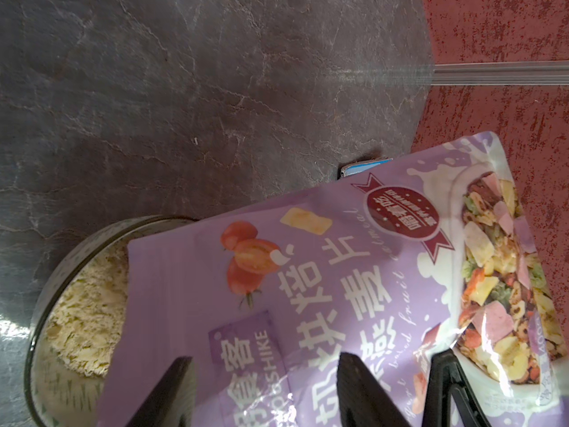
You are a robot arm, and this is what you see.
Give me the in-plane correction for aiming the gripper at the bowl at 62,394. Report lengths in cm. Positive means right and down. [-10.1, 6.0]
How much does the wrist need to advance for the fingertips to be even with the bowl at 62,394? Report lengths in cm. 3.0
